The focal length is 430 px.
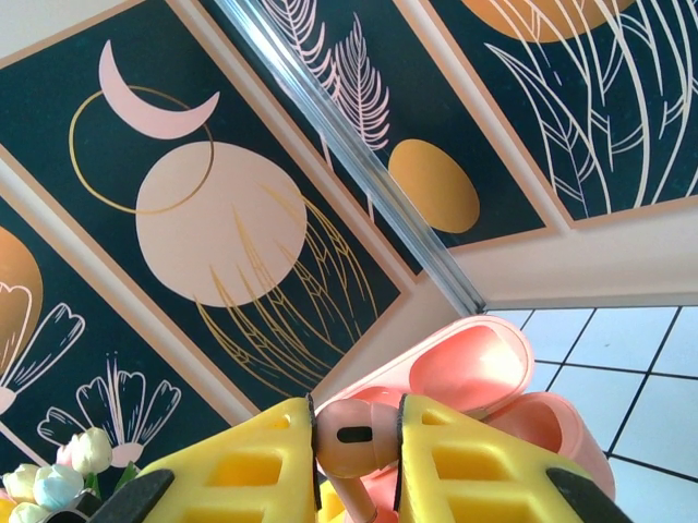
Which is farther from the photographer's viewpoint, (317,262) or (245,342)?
(317,262)

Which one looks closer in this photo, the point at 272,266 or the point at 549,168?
the point at 549,168

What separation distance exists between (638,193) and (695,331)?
15.5 cm

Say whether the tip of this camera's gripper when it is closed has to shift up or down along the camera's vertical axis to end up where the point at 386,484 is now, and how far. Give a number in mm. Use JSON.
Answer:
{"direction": "down", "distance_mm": 25}

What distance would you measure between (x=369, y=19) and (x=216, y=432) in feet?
1.97

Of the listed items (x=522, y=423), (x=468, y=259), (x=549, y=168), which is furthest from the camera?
(x=468, y=259)

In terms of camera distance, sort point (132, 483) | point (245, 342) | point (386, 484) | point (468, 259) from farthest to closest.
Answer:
point (468, 259) → point (245, 342) → point (386, 484) → point (132, 483)

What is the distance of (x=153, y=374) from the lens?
586 millimetres

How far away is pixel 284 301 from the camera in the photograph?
2.222ft

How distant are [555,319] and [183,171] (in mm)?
576

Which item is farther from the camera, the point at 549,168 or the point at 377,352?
the point at 377,352

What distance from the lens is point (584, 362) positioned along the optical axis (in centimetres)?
50.4

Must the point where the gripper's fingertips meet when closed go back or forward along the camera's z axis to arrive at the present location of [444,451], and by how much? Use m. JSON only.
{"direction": "back", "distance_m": 0.024}

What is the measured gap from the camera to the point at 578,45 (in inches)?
16.06

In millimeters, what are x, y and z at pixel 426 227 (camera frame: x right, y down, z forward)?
(140, -69, 770)

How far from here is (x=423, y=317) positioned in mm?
784

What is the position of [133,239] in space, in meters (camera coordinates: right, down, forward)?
(-0.298, -0.037, 0.594)

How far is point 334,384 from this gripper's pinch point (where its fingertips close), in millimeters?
624

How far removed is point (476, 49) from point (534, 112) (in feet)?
0.32

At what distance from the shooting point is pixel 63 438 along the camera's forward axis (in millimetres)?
534

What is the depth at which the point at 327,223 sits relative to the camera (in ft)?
2.37

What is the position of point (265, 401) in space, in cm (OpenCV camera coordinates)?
(-12.5, 20.4, 64.7)

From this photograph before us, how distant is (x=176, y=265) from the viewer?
61.5cm

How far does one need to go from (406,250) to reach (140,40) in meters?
0.53

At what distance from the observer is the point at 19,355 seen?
52.3 centimetres

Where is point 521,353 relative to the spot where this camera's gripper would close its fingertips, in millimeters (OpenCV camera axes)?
(37, -15, 4)

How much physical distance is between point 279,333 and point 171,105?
14.91 inches
